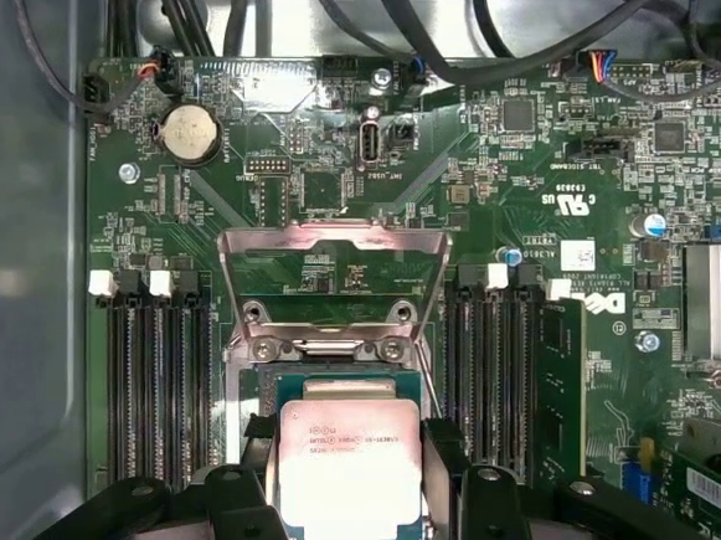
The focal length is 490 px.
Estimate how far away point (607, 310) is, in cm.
18.7
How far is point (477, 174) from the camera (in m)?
0.188
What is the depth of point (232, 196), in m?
0.186
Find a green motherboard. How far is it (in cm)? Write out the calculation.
Pixel: (551, 173)
Edge pixels: (113, 275), (685, 270)
Span in pixels = √((685 − 113)² + (275 − 270)²) = 572 px
Physical span ≈ 21.4 cm
Distance = focal length × physical span / span in pixels = 490 × 21.4 / 572 = 18.3 cm
